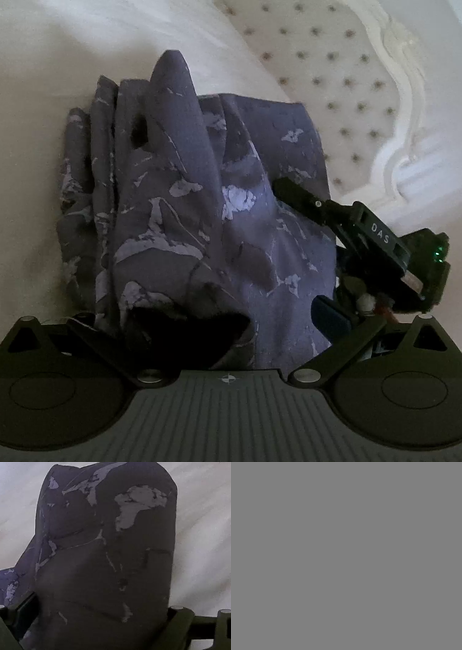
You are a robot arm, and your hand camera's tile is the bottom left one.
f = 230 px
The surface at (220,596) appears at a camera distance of 8 in.
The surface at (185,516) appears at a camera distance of 11 in.
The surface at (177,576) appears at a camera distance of 9 in.
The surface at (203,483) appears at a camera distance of 12 in.
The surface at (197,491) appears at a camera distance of 11 in.
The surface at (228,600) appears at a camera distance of 7 in.
